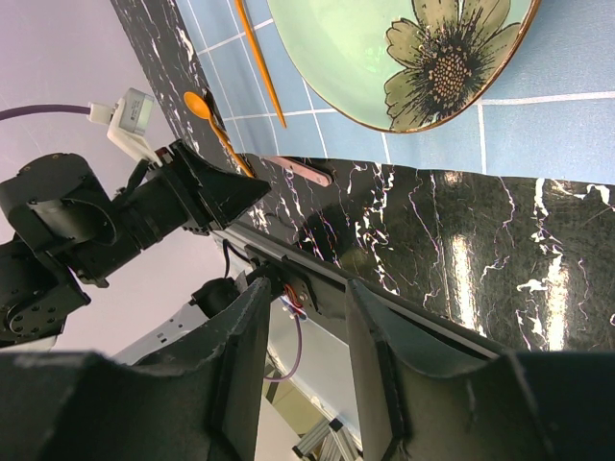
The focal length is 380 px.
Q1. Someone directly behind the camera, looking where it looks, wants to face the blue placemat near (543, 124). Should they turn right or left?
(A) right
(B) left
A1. (A) right

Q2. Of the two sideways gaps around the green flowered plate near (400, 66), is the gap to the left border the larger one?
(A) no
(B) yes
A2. (B) yes

